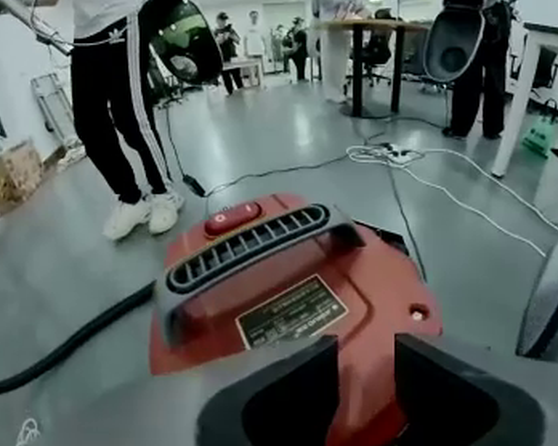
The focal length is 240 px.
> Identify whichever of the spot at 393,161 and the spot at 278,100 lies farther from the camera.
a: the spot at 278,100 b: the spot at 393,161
a
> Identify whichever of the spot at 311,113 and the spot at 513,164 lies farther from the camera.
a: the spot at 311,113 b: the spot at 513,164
a
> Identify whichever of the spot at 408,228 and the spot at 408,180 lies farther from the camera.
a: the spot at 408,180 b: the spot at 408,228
a
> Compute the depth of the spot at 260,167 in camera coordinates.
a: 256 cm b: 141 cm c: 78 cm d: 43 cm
b
